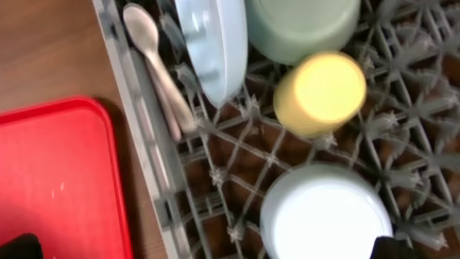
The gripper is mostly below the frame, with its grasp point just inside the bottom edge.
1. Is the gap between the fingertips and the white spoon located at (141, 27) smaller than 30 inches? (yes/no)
Yes.
